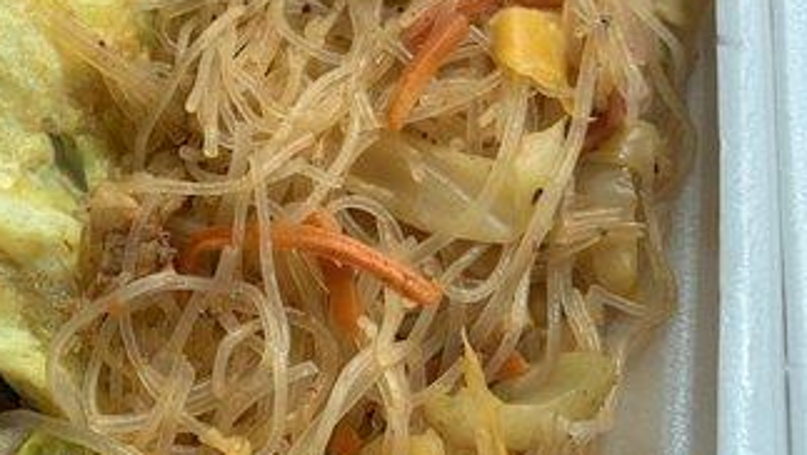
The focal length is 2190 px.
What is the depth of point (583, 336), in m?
0.364
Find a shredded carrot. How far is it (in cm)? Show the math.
Pixel: (321, 248)
Endpoints: (196, 233), (438, 286)
Span in pixels = √((438 - 196)² + (286 - 233)²) = 248 px
True span ≈ 4.0 cm
Distance = focal length × true span / span in pixels = 2190 × 4.0 / 248 = 35.3 cm
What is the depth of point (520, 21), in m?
0.376
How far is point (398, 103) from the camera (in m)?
0.367
